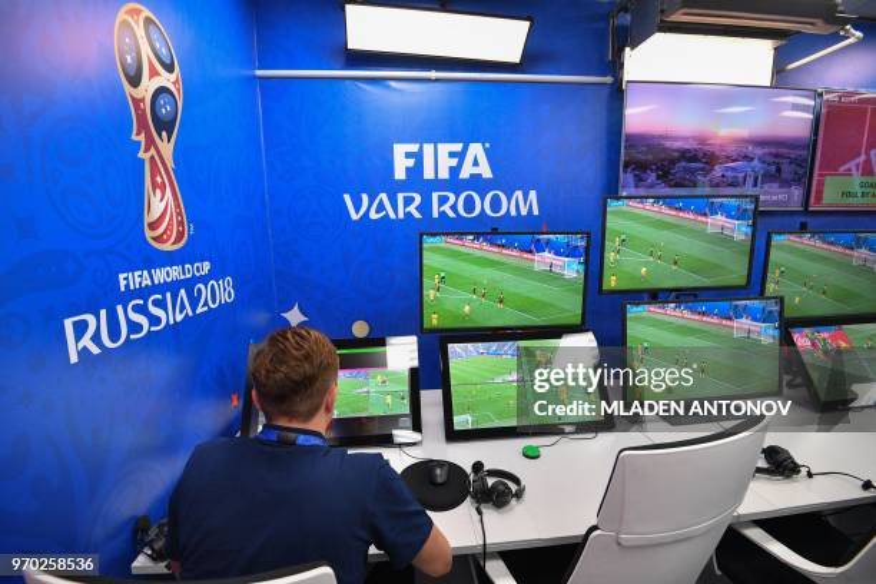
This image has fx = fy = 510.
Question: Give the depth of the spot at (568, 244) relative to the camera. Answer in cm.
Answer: Maybe 177.3 centimetres.

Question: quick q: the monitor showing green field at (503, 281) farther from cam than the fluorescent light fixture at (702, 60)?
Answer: no

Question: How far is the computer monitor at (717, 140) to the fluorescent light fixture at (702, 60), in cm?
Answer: The distance is about 38.1 centimetres.

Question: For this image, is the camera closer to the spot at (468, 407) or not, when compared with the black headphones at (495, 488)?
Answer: no

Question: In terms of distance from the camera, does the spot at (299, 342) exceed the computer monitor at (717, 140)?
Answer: no

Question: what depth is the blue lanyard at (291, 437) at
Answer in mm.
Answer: 1070 millimetres, roughly.

